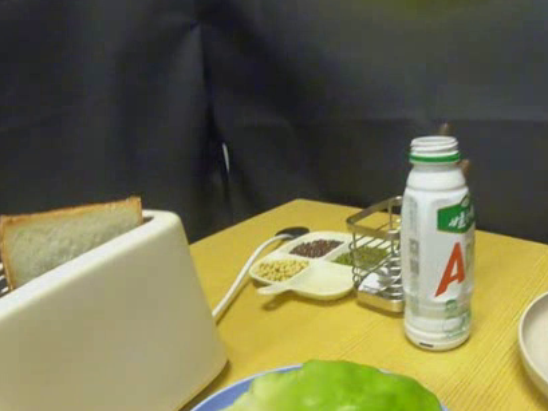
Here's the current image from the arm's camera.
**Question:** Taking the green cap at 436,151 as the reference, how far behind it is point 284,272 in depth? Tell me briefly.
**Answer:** Something like 213 mm.

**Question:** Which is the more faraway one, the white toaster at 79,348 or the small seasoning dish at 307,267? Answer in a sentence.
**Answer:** I'd go with the small seasoning dish.

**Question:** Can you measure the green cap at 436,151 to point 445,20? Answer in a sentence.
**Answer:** That's roughly 439 mm.

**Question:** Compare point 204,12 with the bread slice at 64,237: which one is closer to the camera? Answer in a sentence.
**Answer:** That would be the bread slice at 64,237.

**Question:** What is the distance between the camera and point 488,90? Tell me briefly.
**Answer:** About 589 mm from the camera.

